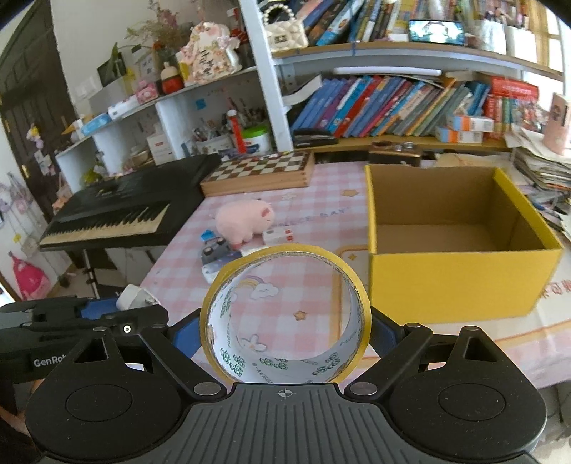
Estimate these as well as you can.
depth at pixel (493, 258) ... 20.3 centimeters
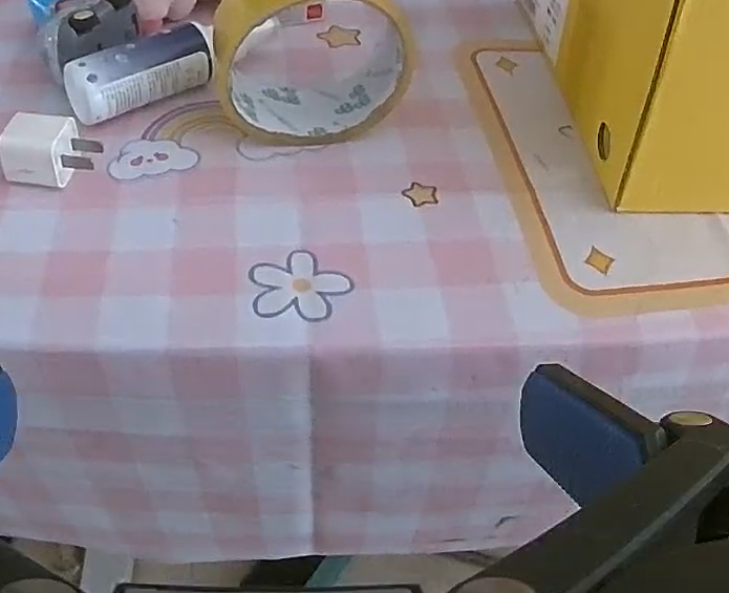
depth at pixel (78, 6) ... 37.6 centimeters
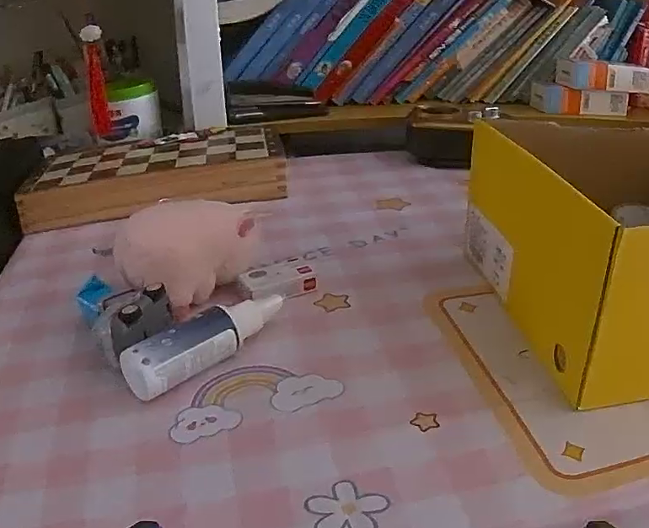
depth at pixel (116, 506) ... 28.9 centimeters
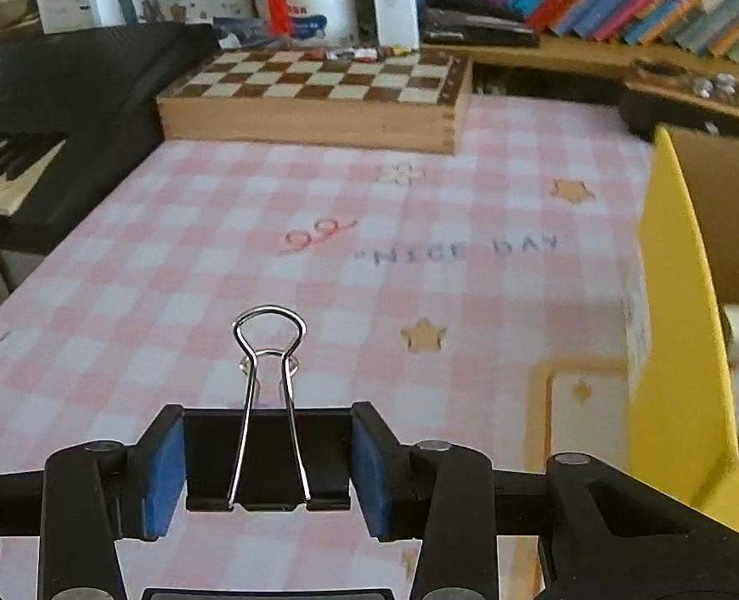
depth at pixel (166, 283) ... 41.4 centimeters
